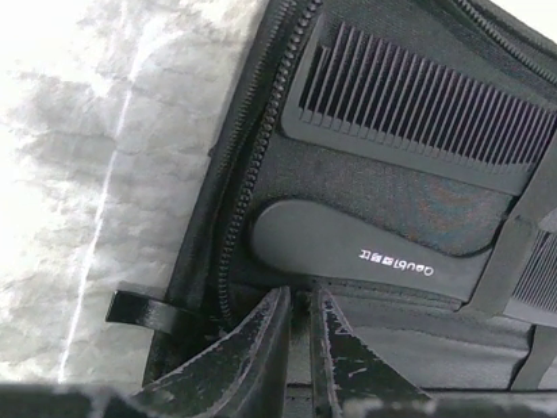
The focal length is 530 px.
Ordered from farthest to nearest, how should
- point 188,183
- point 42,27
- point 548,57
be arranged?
point 548,57 → point 188,183 → point 42,27

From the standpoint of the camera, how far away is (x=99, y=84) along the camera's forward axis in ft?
0.383

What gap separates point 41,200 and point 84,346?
0.134ft

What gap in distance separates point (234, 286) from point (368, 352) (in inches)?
2.20

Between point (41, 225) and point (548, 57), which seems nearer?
point (41, 225)

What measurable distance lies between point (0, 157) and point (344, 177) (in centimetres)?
8.1

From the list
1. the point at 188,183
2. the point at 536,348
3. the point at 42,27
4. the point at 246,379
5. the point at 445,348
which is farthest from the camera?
the point at 536,348

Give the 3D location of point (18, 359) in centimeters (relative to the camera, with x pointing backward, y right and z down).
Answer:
(-13.1, -6.3, 3.7)

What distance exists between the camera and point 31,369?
0.134 m

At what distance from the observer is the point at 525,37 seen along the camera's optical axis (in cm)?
14.9

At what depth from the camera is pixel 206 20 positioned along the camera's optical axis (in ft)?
0.395

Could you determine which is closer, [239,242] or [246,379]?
[246,379]

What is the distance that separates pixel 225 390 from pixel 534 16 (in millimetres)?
143

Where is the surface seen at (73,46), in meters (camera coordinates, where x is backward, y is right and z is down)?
(-0.112, -0.041, -0.033)

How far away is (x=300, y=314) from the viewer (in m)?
0.118

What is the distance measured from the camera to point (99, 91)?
117mm

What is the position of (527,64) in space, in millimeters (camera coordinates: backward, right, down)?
(-151, 73, -42)

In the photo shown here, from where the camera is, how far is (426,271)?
0.543 feet

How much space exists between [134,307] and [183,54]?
0.063 meters

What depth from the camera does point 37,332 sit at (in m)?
0.131

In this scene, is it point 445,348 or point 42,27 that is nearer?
point 42,27

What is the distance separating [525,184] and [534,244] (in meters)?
0.027

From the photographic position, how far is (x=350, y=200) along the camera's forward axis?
0.485 feet
